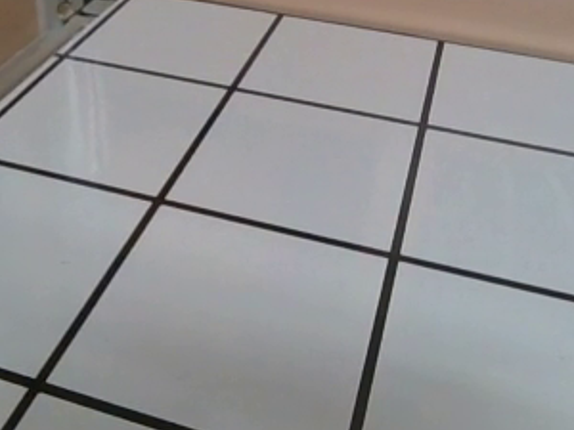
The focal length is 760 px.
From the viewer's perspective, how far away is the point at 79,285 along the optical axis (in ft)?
0.916

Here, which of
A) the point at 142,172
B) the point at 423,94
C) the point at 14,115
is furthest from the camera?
the point at 423,94

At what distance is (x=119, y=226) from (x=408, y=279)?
116 mm

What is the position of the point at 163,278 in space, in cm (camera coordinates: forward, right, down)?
(28.5, -4.6, 2.3)

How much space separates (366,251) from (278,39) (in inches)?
7.36

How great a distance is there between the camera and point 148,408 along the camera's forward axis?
241 millimetres

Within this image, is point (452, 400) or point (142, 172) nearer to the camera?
point (452, 400)

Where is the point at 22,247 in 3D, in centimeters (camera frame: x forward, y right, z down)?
(29.2, -10.4, 1.3)

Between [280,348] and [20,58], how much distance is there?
26.1cm

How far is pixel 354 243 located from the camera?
0.309 metres

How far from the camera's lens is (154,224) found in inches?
12.13

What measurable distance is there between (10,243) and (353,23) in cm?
30.2

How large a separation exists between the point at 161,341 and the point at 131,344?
0.010 m

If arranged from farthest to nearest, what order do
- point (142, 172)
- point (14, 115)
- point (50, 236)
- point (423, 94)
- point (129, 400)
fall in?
point (423, 94)
point (14, 115)
point (142, 172)
point (50, 236)
point (129, 400)

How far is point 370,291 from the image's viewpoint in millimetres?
289

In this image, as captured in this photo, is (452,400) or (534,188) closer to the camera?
(452,400)

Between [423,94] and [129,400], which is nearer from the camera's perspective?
[129,400]

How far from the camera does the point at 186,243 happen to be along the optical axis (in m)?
0.301

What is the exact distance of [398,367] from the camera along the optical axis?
0.262 metres

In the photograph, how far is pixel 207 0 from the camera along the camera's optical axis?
0.484 m

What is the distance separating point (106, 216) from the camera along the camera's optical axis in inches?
12.20

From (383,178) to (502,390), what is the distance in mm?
116

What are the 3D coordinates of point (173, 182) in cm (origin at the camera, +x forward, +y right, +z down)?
(33.1, -5.0, -1.5)
